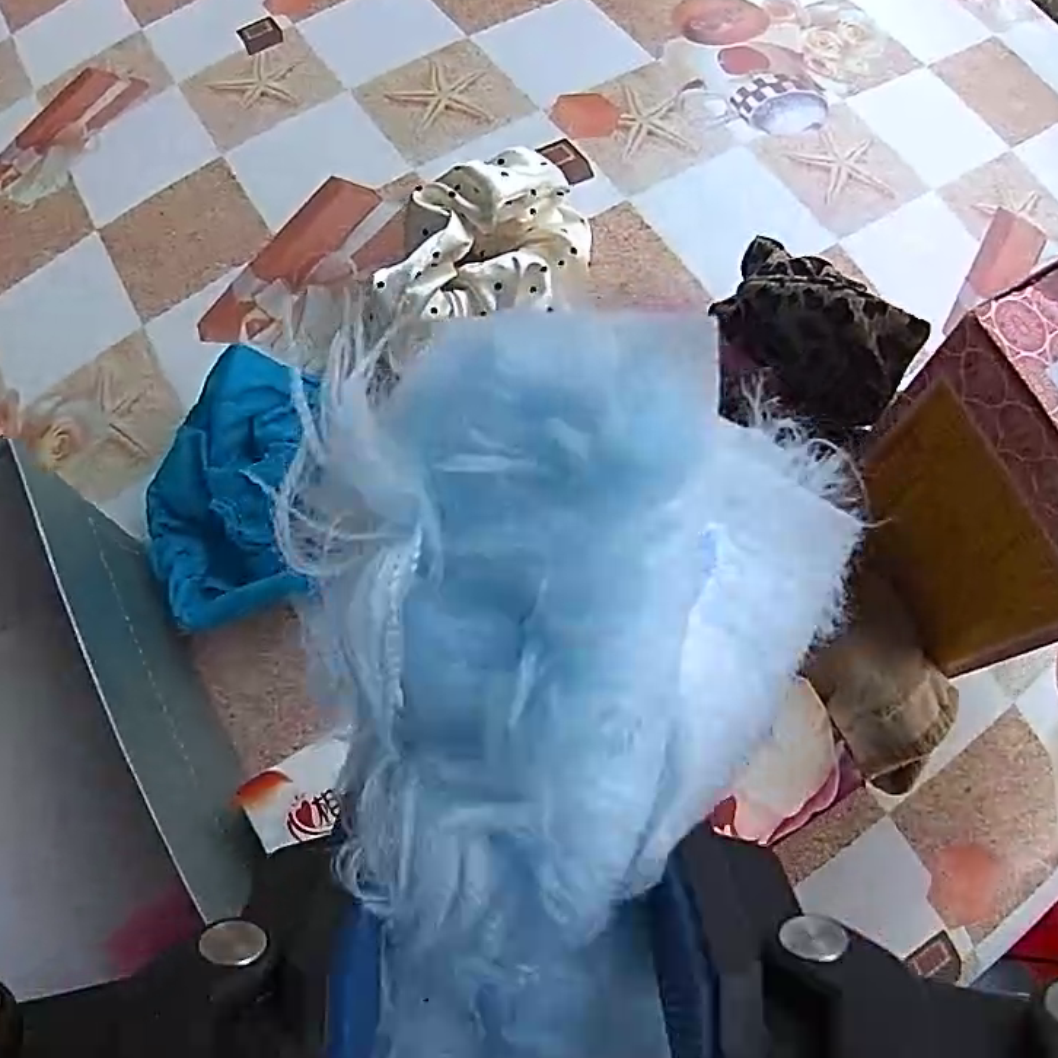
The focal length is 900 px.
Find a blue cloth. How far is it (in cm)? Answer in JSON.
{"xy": [219, 477], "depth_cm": 27.4}
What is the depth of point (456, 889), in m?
0.09
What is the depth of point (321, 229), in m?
0.35
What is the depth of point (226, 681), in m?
0.30
